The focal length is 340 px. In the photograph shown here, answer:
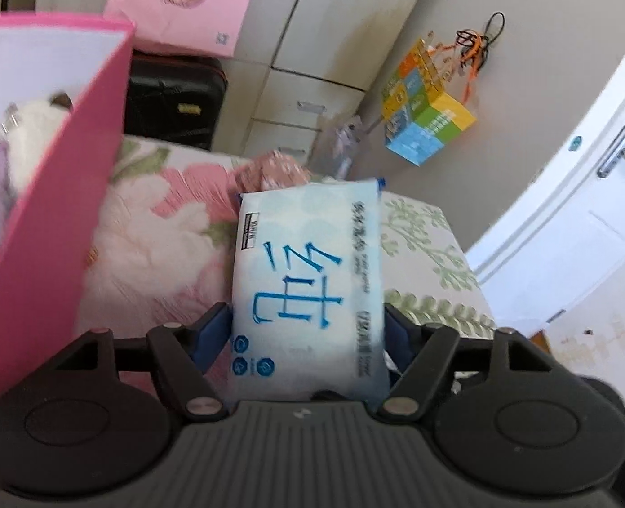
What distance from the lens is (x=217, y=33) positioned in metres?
0.59

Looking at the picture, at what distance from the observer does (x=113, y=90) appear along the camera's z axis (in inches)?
6.31

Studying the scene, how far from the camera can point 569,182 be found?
1.727 ft

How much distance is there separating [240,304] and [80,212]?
4.06 inches

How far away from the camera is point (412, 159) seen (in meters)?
0.74

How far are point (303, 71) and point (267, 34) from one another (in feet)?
0.56

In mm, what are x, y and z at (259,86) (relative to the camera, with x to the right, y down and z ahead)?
(-154, -493, 892)

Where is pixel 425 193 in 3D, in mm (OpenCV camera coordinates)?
(280, -145, 788)

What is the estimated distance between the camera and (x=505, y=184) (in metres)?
0.58

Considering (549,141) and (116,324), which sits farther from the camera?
(549,141)

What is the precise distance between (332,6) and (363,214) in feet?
2.88

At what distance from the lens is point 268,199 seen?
14.8 cm

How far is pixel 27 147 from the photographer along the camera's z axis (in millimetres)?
130

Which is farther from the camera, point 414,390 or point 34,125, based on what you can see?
point 34,125

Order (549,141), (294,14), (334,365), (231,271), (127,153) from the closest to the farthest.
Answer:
(334,365) < (231,271) < (127,153) < (549,141) < (294,14)

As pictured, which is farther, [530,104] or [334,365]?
[530,104]

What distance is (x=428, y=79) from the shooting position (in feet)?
2.08

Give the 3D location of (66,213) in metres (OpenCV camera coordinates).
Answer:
(-0.110, -0.016, 0.121)

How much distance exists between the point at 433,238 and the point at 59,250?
34.0 centimetres

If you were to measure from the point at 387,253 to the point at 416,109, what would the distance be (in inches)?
19.22

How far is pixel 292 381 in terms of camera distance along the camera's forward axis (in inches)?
4.74

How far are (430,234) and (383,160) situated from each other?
0.65 metres

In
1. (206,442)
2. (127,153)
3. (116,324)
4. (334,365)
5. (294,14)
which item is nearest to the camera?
(206,442)
